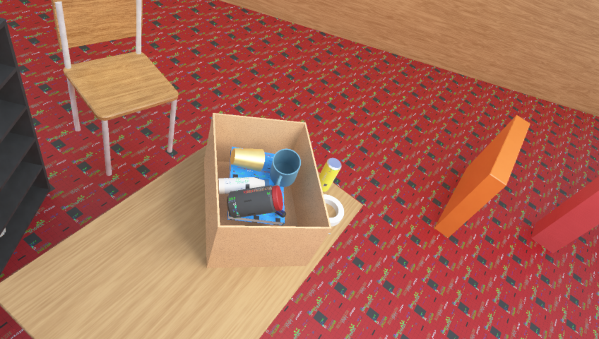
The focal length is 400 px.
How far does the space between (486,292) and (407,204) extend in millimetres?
734

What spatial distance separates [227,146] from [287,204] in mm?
279

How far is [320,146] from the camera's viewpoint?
292.0 cm

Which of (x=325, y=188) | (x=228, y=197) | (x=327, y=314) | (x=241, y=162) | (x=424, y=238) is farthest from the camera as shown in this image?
(x=424, y=238)

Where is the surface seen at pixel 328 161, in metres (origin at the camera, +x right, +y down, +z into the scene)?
(0.099, -0.027, 1.354)

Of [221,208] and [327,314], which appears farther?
[327,314]

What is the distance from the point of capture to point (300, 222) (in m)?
1.288

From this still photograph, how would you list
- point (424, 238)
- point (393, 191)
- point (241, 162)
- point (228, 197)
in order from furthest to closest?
point (393, 191) → point (424, 238) → point (241, 162) → point (228, 197)

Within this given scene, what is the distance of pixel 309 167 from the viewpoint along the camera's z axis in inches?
48.78

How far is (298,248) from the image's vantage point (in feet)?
3.708

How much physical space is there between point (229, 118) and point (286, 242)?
42.5cm

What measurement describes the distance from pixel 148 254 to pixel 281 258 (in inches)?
14.47

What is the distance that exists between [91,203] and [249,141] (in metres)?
1.246

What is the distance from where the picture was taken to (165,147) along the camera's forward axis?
249.8cm

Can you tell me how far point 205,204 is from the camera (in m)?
1.242

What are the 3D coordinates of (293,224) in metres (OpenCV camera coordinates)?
(-0.020, 0.178, 1.309)

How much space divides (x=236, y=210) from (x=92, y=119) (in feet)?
5.972

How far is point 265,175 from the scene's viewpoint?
1249 mm

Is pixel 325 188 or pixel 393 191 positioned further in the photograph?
pixel 393 191

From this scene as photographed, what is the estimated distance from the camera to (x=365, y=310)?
2193mm

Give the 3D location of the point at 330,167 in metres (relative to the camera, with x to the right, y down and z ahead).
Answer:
(0.105, -0.006, 1.342)

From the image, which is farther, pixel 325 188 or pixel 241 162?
pixel 325 188

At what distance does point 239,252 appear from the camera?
108.9 cm
